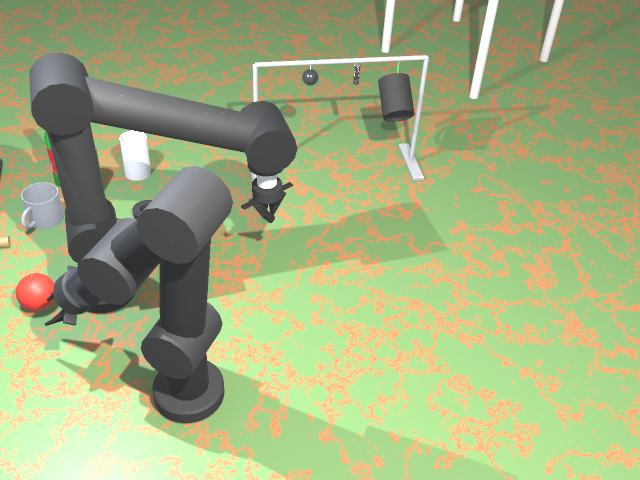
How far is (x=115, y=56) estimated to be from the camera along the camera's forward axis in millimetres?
2430

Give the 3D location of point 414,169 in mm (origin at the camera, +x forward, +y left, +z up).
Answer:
(2020, -255, 190)

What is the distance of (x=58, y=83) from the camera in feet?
4.085

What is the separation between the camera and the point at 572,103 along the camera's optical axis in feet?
7.667

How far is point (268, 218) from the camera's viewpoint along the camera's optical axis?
1.637 meters

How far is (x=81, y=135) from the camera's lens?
1343mm

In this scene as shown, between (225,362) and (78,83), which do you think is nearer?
(78,83)

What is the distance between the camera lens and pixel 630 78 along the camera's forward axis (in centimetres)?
247.3

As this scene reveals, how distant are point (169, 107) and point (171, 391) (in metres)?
0.527

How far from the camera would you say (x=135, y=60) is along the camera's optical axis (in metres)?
2.416

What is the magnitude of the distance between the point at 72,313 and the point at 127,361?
187 millimetres

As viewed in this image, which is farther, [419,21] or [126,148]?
[419,21]

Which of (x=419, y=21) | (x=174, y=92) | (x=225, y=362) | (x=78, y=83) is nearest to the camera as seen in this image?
(x=78, y=83)

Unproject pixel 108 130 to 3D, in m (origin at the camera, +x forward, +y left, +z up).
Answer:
(2.114, 0.597, 0.309)

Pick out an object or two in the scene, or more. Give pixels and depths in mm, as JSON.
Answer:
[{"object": "mug", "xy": [41, 212], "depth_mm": 1760}]

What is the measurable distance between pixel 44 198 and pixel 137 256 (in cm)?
75.9

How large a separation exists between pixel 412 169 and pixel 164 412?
969 millimetres

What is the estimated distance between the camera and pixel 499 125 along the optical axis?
7.297ft
